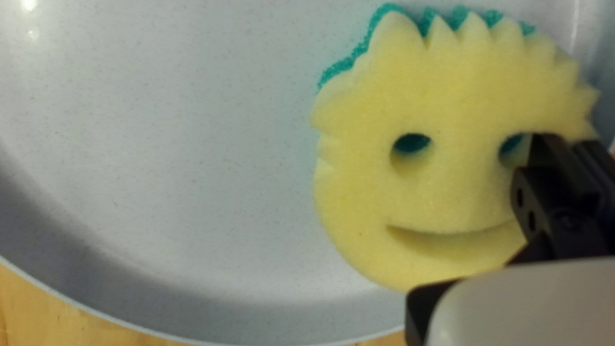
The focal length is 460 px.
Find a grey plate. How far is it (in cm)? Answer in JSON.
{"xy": [151, 47], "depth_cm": 15.6}
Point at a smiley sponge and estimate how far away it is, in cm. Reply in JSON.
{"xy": [458, 82], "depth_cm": 13.7}
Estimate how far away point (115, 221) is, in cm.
18.6
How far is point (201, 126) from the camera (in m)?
0.17
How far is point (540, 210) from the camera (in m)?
0.12
